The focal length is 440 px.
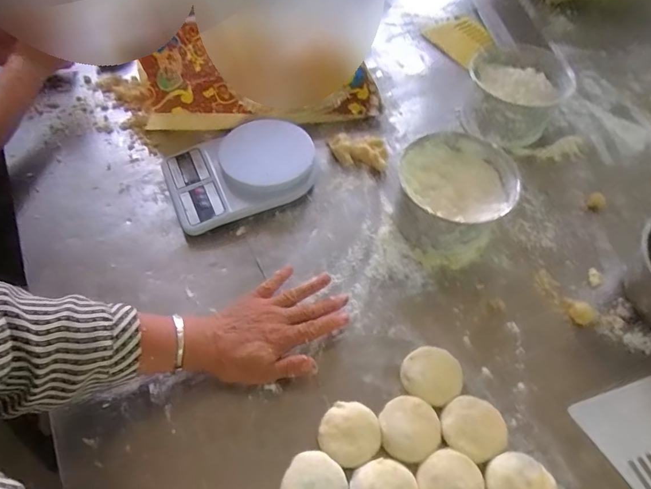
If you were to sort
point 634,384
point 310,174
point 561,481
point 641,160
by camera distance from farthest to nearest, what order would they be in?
point 641,160 → point 310,174 → point 634,384 → point 561,481

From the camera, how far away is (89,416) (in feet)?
1.539

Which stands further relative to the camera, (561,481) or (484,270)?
(484,270)

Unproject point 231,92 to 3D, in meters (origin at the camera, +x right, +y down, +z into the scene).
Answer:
(-0.154, -0.246, 0.728)

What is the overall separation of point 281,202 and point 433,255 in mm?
227

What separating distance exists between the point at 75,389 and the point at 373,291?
0.362 meters

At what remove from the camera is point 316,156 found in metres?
0.686

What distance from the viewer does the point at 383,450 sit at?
465 mm

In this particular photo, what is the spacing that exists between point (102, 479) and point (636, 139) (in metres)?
0.896

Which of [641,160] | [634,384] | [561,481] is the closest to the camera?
[561,481]

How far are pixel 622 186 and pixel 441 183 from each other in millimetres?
297

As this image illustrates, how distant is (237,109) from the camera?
724mm

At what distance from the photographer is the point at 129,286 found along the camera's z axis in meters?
0.585

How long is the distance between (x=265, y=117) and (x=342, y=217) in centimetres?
21.9

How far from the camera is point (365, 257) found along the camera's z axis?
61.6cm

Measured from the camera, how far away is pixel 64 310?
1.313 feet

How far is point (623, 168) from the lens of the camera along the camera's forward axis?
2.383ft

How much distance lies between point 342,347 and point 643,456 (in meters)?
0.339

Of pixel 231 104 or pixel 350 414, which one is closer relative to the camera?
pixel 350 414

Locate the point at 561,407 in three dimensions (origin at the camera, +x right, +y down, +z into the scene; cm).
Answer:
(26.8, 18.7, 52.0)

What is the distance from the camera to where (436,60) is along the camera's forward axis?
35.55 inches

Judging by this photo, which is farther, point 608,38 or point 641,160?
point 608,38

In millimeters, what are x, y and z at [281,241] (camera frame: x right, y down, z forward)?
(-64, -4, 629)
